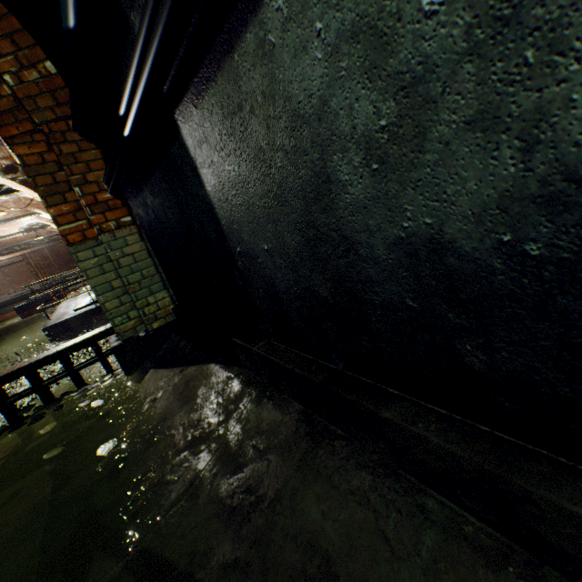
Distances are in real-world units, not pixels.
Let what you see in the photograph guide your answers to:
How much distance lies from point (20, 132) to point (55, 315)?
35.0ft

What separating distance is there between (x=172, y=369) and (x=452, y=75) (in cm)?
279

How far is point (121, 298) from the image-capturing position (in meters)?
3.16

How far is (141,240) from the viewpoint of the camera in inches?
122

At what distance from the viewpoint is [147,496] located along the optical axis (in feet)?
5.31

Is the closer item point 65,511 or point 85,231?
point 65,511

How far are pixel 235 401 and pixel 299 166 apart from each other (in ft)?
4.59

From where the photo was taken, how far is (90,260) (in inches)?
117

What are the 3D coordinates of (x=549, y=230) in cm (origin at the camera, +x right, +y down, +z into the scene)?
(44, -10, 49)

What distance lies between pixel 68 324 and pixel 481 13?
1132 cm

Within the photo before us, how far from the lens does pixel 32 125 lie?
2.63m

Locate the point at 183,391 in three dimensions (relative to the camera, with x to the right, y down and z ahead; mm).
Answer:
(-842, 785, 2273)

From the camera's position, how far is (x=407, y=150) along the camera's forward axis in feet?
2.02

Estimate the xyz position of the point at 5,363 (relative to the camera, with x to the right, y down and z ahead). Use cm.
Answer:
(-2849, 720, 2898)

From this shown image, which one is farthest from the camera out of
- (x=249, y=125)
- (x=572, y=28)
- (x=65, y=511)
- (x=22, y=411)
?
(x=22, y=411)

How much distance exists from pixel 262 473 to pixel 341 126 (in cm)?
138

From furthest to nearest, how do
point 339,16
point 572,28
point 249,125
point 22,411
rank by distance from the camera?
1. point 22,411
2. point 249,125
3. point 339,16
4. point 572,28

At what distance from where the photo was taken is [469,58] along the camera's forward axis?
18.7 inches

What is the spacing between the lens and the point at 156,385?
2650 millimetres

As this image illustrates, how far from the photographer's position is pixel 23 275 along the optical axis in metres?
36.1

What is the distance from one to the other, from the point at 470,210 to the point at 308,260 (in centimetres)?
57

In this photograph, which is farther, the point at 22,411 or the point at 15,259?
the point at 15,259
